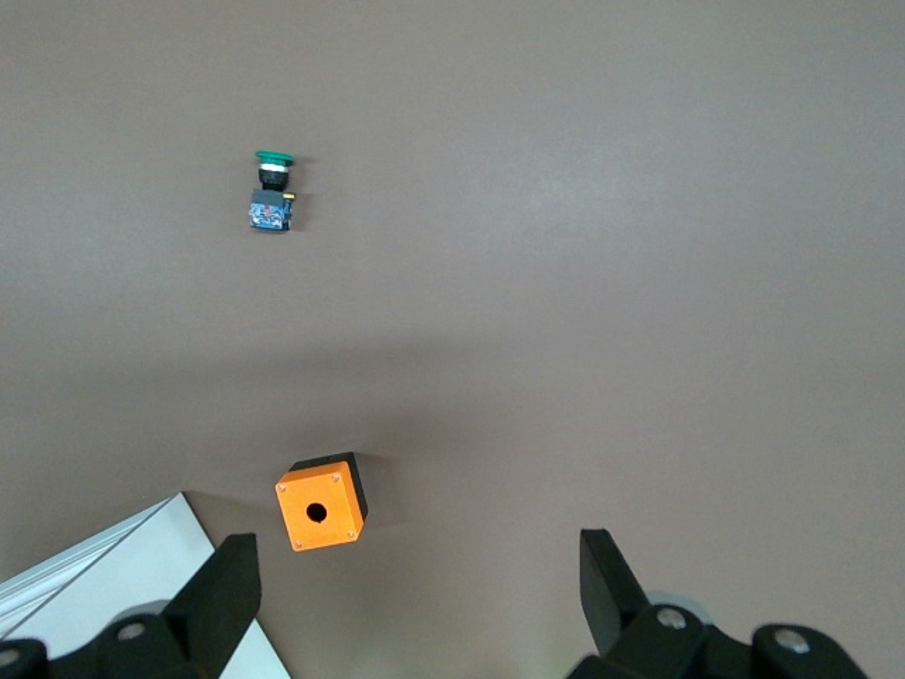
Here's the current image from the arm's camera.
fingers to the orange box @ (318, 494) forward along the gripper's pointing direction - 15.5 inches
L/R of the orange box w.r.t. gripper - left
lateral correction for the metal bolt @ (786, 637) - right
